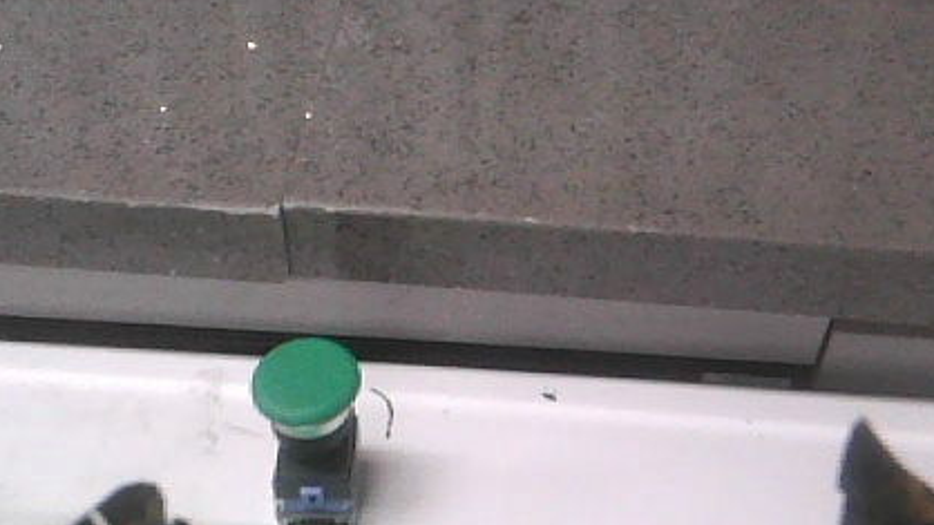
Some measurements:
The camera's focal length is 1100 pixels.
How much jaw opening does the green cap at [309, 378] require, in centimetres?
3.6

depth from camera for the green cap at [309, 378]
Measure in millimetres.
383

